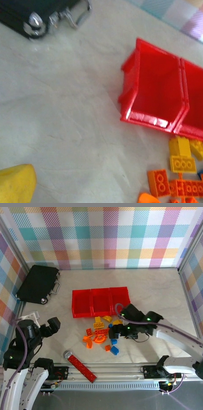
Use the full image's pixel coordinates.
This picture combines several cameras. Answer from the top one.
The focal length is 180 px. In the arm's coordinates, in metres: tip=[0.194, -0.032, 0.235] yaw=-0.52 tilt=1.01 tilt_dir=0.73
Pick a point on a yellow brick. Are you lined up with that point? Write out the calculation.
Yellow brick: at (182, 153)
Where the gripper would land if lowered vertically: (58, 189)
Offset right in the picture ≈ 0.237 m
Offset up in the picture ≈ 0.070 m
Picture right, in the arm's axes = (cos(yaw), sin(yaw)) = (cos(-0.52), sin(-0.52)) = (0.868, -0.497)
Picture up, in the arm's axes = (-sin(yaw), cos(yaw)) = (0.497, 0.868)
Move = offset right × picture right + offset up × picture up = 0.237 × (0.868, -0.497) + 0.070 × (0.497, 0.868) = (0.241, -0.057) m
New position = tip + move = (0.194, -0.032) + (0.241, -0.057) = (0.435, -0.089) m
Length of the move = √(0.241² + (-0.057)²) = 0.248 m
Lined up (within 0.02 m)? 0.248 ≥ 0.02, so no
